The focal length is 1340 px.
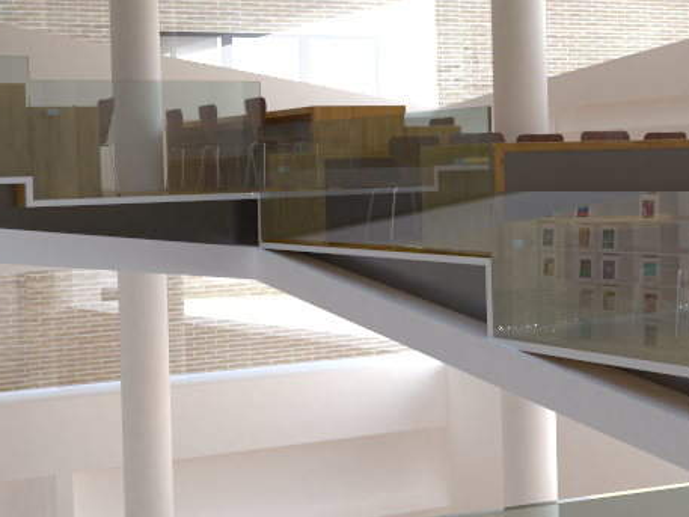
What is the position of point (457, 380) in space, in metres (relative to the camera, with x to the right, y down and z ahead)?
(1.26, 1.35, 15.01)

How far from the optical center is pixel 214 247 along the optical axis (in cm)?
910

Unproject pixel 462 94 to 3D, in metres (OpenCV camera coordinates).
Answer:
(1.30, -1.83, 14.81)

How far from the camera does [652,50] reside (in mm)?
11787

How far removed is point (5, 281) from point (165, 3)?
10.8 feet

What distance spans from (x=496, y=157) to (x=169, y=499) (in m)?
5.95

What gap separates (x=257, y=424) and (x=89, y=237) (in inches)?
230

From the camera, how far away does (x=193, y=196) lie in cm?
899

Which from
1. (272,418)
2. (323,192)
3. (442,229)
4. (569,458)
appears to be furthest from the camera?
(272,418)

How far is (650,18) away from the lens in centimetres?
1196

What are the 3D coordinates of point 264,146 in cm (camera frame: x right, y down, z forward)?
(-55, -76, 910)

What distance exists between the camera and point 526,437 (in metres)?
10.7

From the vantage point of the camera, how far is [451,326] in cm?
733

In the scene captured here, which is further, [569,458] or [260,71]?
[260,71]

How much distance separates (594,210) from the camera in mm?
6359

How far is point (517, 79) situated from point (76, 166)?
3.71 meters

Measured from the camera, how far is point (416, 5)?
1510 centimetres

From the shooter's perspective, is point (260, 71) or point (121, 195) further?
point (260, 71)

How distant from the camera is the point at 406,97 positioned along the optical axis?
1510 centimetres

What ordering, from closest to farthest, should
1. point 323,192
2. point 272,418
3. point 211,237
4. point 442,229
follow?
1. point 442,229
2. point 323,192
3. point 211,237
4. point 272,418

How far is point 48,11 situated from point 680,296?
890 cm

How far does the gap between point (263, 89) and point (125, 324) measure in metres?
3.51

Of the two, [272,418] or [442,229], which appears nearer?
[442,229]
